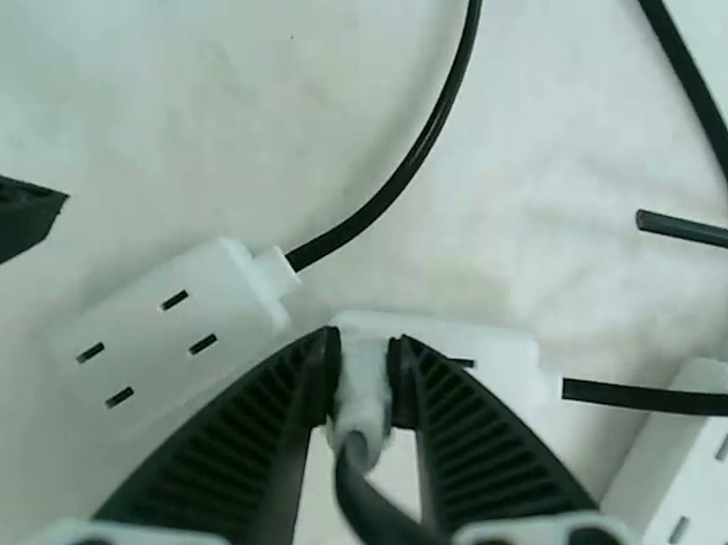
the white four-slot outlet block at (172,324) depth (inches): 5.4
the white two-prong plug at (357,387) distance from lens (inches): 4.8
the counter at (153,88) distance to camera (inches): 6.3
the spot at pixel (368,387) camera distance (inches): 4.8
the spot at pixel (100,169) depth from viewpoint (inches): 6.3
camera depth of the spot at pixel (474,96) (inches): 6.2
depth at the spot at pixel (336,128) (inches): 6.2
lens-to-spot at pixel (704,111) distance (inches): 6.1
